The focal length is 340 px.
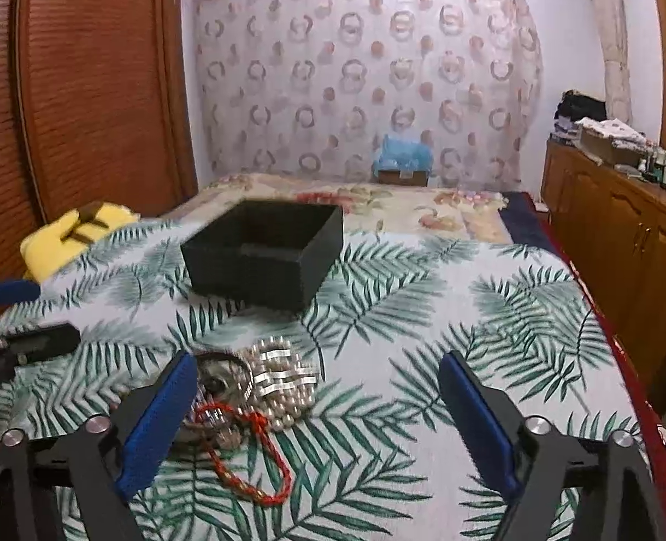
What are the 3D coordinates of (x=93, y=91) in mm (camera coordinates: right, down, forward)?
(-798, -605, 798)

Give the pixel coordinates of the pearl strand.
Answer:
(282,384)

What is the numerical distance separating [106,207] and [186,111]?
5.432ft

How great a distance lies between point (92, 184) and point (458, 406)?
1214 mm

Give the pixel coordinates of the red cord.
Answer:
(249, 466)

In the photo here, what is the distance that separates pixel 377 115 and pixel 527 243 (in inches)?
54.35

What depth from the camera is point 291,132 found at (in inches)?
83.36

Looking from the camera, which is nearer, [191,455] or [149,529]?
[149,529]

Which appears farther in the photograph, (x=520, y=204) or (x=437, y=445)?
(x=520, y=204)

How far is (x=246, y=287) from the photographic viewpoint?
0.301 meters

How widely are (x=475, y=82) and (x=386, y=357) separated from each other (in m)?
2.091

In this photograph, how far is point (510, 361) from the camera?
234 millimetres

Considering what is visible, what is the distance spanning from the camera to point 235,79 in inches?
77.57

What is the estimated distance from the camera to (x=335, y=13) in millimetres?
1656

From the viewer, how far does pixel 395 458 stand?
0.578ft

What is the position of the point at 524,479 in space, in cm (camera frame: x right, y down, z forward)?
(4.2, 4.5, 5.4)

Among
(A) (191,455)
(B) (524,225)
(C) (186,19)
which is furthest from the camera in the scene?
(C) (186,19)

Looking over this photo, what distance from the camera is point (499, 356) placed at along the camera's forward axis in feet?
0.784

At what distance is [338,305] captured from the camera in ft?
1.004
